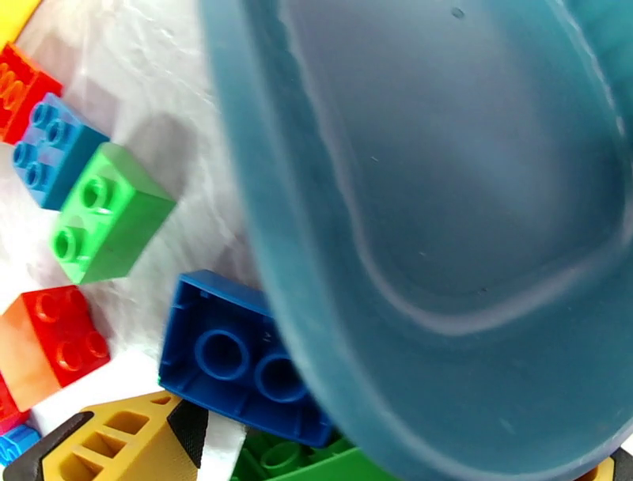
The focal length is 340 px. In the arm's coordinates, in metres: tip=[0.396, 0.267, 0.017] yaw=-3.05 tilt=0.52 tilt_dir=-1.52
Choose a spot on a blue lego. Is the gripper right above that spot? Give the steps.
Blue lego: at (225, 361)
Going straight down, the gripper lands at: (332, 408)
Gap right in the picture ≈ -0.028 m
Gap up in the picture ≈ 0.018 m
Picture right, in the arm's axes = (cos(yaw), sin(yaw)) = (cos(-3.05), sin(-3.05)) = (-0.996, -0.091)
Picture up, in the arm's axes = (-sin(yaw), cos(yaw)) = (0.091, -0.996)
Move = gap right × picture right + gap up × picture up = -0.028 × (-0.996, -0.091) + 0.018 × (0.091, -0.996) = (0.030, -0.015) m
New position = tip + move = (0.396, 0.267) + (0.030, -0.015) = (0.426, 0.252) m
Distance to move = √(0.030² + (-0.015)²) = 0.034 m
Lined up (within 0.02 m)? 0.034 ≥ 0.02, so no
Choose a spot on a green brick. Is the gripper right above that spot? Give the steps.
Green brick: at (115, 209)
Going straight down, the gripper lands at: (332, 408)
Gap right in the picture ≈ -0.052 m
Gap up in the picture ≈ 0.056 m
Picture right, in the arm's axes = (cos(yaw), sin(yaw)) = (cos(-3.05), sin(-3.05)) = (-0.996, -0.091)
Picture up, in the arm's axes = (-sin(yaw), cos(yaw)) = (0.091, -0.996)
Move = gap right × picture right + gap up × picture up = -0.052 × (-0.996, -0.091) + 0.056 × (0.091, -0.996) = (0.057, -0.051) m
New position = tip + move = (0.396, 0.267) + (0.057, -0.051) = (0.453, 0.216) m
Distance to move = √(0.057² + (-0.051)²) = 0.076 m
Lined up (within 0.02 m)? 0.076 ≥ 0.02, so no
